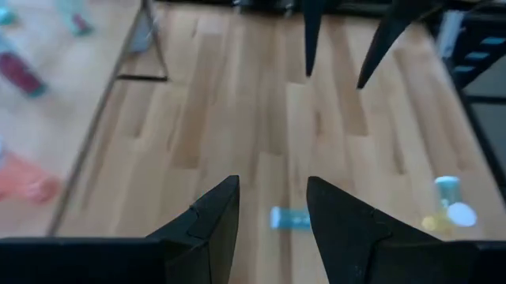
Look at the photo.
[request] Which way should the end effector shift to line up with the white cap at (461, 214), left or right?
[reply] right
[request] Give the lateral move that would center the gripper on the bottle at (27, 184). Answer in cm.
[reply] 18.3 cm left
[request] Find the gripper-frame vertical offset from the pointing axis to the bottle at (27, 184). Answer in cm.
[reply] 3.9 cm down
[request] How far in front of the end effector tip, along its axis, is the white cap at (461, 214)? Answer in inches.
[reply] approximately 6.1 in
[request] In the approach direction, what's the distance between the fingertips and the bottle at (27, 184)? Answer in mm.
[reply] approximately 73 mm
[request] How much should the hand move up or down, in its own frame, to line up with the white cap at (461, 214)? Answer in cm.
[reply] 12.2 cm down
